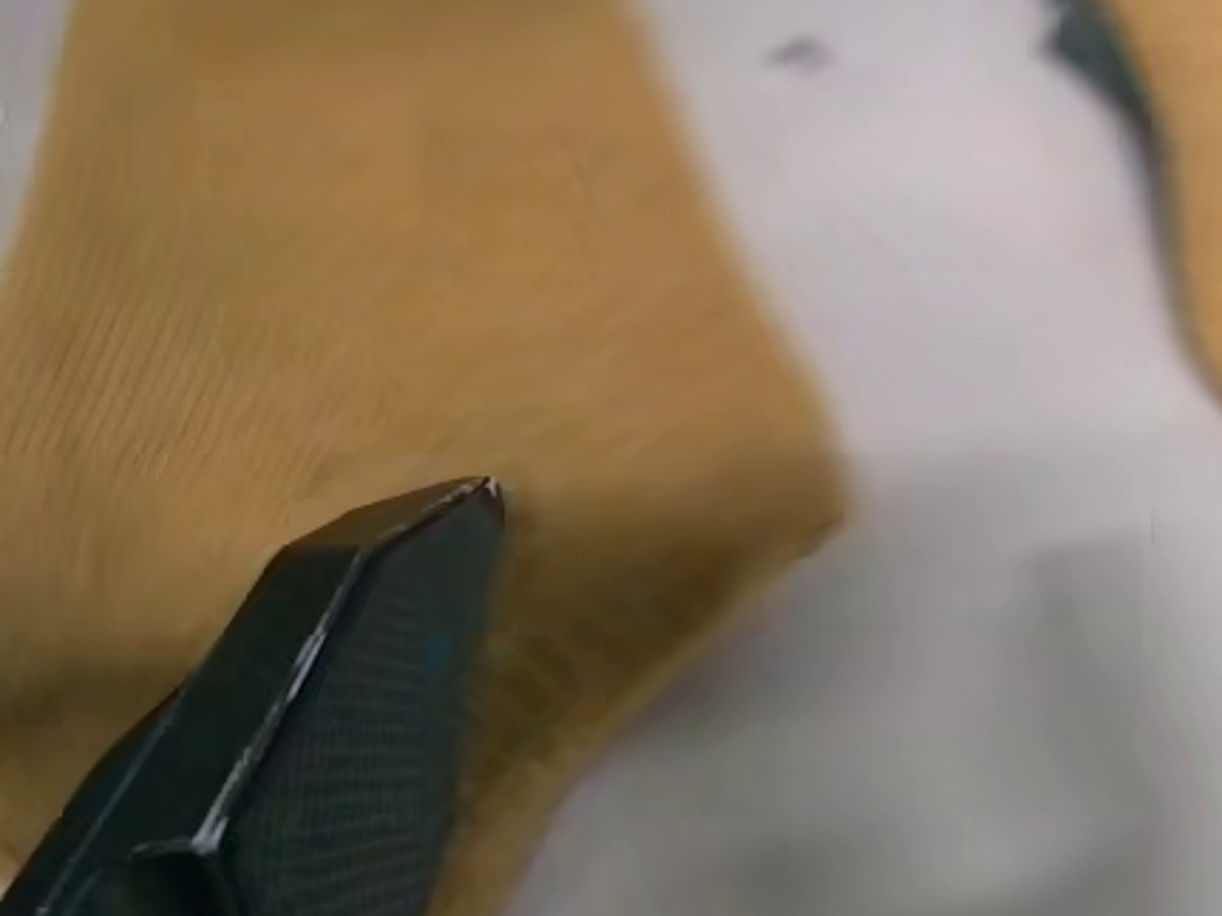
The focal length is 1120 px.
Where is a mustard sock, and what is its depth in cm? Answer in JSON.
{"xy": [370, 236], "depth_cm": 12.1}
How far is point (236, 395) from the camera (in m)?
0.108
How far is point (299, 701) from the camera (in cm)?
6.4
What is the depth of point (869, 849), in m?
0.115
